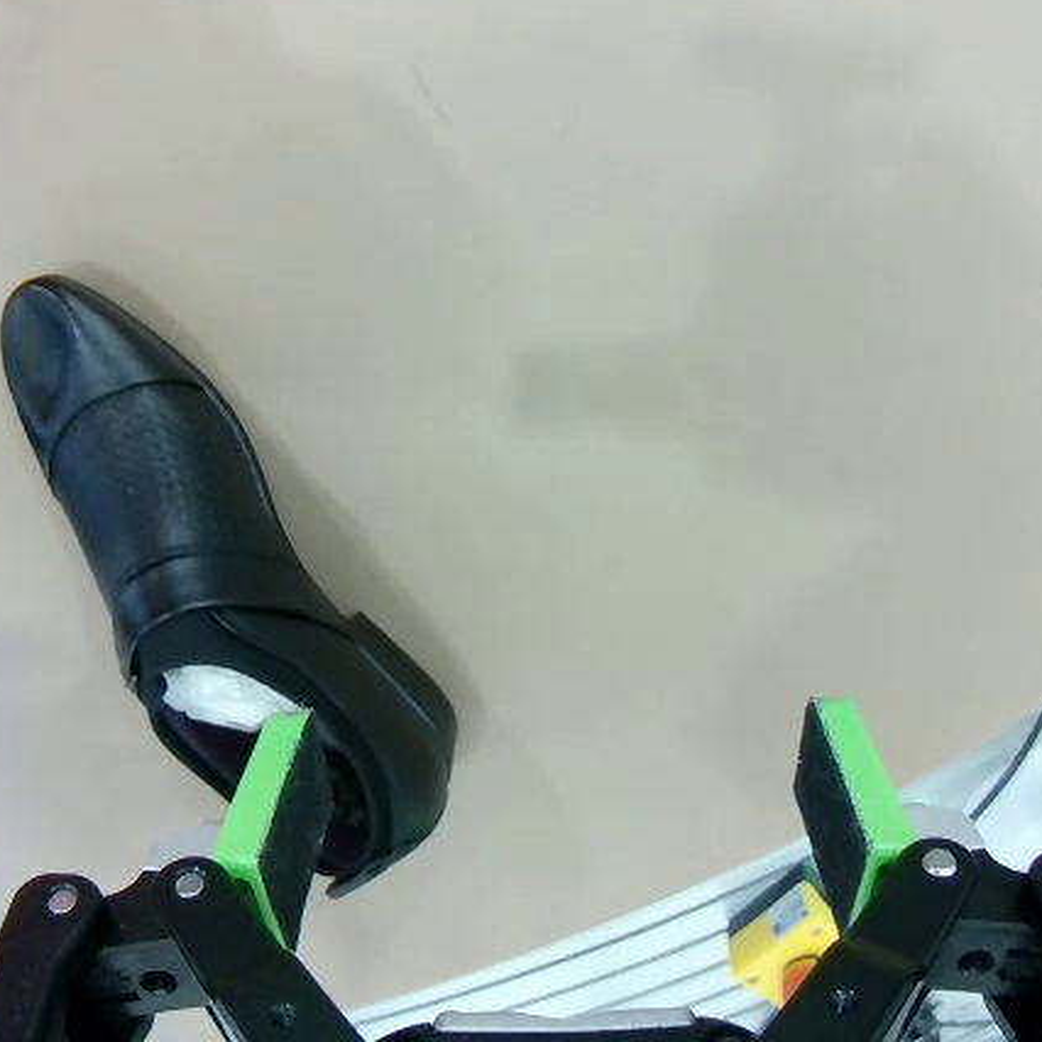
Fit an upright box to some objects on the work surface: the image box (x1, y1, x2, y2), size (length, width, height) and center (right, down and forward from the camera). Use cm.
- black leather shoe: [0, 276, 455, 893], [25.7, 7.6, 9.5], [-12.4, 1.3, 32.2] cm

